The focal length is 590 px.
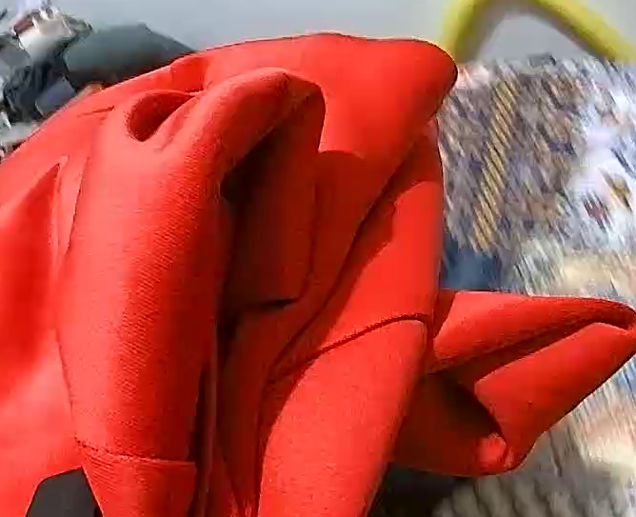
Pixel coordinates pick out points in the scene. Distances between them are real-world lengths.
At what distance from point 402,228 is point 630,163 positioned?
53.5 centimetres

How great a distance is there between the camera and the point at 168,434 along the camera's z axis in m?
0.078

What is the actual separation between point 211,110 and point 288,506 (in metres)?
0.061

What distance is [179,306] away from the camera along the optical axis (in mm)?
80

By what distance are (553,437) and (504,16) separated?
3.870 ft

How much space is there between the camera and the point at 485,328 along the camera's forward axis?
0.108 metres

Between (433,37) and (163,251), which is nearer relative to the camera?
(163,251)

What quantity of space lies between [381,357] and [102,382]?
46 millimetres

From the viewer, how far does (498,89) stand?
2.282 feet

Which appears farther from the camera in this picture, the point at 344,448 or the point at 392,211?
the point at 392,211

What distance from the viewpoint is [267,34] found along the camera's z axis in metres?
1.597

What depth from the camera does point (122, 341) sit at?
0.077 meters

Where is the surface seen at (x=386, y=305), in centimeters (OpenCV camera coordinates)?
(1.2, 0.8, 10.3)

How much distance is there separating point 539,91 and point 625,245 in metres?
0.250

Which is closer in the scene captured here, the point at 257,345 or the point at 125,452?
the point at 125,452

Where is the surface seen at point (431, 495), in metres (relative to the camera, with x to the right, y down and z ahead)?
(0.090, 0.172, 0.405)

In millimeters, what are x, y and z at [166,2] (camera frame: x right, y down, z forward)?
(-426, -778, 1606)

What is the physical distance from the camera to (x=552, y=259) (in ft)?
1.725

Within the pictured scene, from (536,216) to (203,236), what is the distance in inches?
21.40

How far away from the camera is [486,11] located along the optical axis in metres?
1.300

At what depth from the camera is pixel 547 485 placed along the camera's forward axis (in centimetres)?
37.4

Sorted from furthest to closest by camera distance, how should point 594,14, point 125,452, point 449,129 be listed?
point 594,14
point 449,129
point 125,452

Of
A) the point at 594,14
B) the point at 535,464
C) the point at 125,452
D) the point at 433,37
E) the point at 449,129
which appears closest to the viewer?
the point at 125,452
